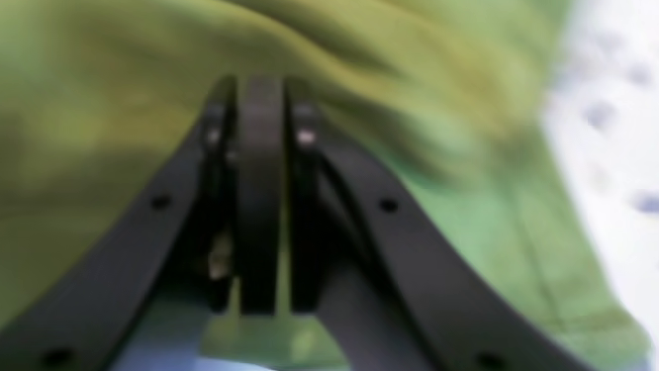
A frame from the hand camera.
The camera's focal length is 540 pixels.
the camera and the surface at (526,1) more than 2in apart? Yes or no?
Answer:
Yes.
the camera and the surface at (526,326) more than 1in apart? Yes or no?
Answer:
Yes.
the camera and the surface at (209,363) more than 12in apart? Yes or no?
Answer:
No.
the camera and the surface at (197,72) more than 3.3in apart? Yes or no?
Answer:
Yes.
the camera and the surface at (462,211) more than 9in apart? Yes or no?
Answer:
No.
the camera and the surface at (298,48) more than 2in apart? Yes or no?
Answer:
Yes.
